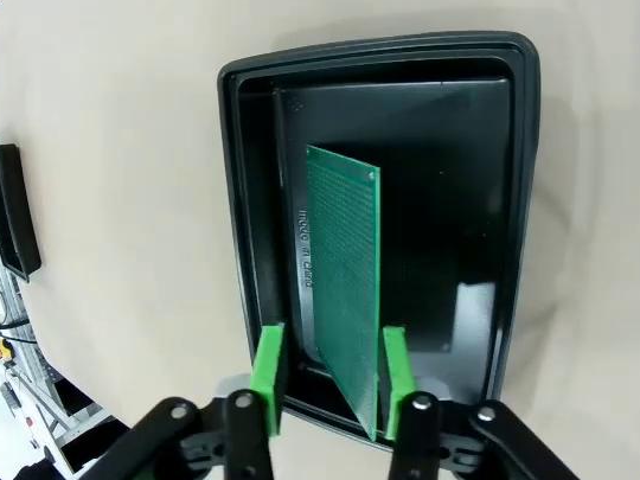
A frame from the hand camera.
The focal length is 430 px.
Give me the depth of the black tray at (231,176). About 19.9cm
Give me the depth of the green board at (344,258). About 18.2cm
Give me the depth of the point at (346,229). About 17.4cm
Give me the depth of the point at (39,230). About 44.7cm
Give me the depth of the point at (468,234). About 17.6cm
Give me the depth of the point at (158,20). About 23.9cm
